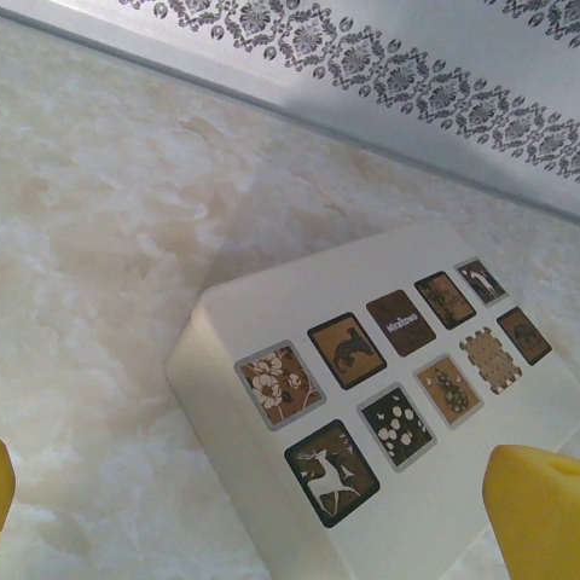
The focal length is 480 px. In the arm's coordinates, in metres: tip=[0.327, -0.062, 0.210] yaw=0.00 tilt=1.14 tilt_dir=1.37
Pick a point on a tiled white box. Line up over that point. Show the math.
Tiled white box: pixel (406, 531)
Going straight down, the gripper lands at: (91, 573)
Offset right in the image ≈ 0.131 m
Offset up in the image ≈ 0.016 m
Image right, in the arm's axes = (cos(yaw), sin(yaw)) = (cos(0.00), sin(0.00)) = (1.000, 0.000)
Image up, in the arm's axes = (-sin(yaw), cos(yaw)) = (0.000, 1.000)
Move = offset right · image right + offset up · image up = 0.131 · (1.000, 0.000) + 0.016 · (0.000, 1.000) = (0.131, 0.016) m
New position = tip + move = (0.327, -0.062) + (0.131, 0.016) = (0.458, -0.046) m
Distance to move = √(0.131² + 0.016²) = 0.132 m
Lined up before moving (within 0.02 m)? 0.132 ≥ 0.02, so no
